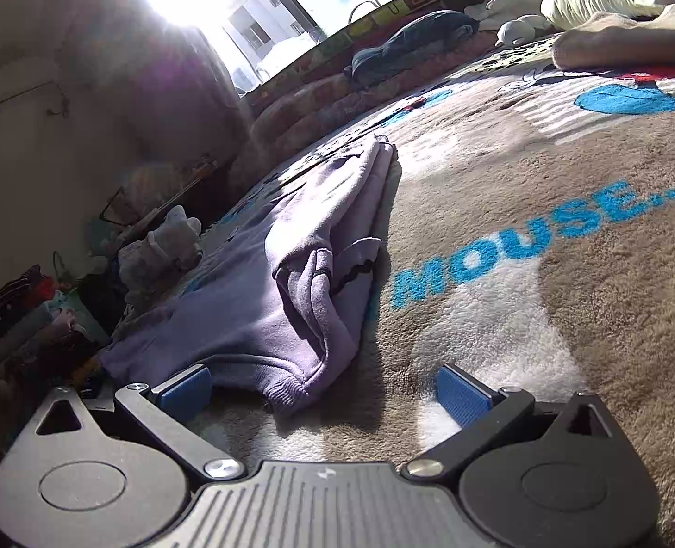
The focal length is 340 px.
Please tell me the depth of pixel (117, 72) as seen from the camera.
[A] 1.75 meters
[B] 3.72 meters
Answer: [A] 1.75 meters
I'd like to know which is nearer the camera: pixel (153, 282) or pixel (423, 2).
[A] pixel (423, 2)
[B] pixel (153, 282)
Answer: [B] pixel (153, 282)
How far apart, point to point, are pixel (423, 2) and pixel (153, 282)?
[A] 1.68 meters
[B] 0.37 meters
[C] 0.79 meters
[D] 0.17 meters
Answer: [A] 1.68 meters
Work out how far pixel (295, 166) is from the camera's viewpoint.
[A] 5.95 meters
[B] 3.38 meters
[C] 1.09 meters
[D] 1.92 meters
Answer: [C] 1.09 meters
